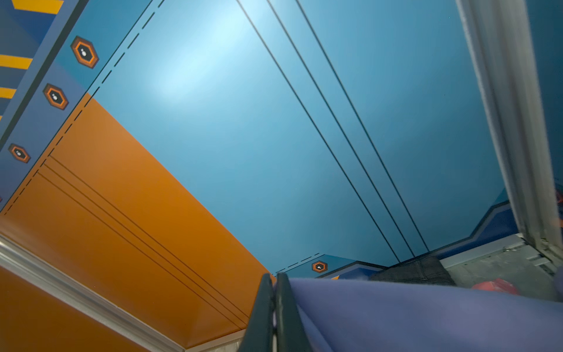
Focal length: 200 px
more distant: the surface at [232, 253] or the surface at [287, 198]: surface at [232, 253]
the surface at [310, 61] distance from viewpoint (centimeters): 33.2
the surface at [187, 73] range from camera (centimeters): 35.6
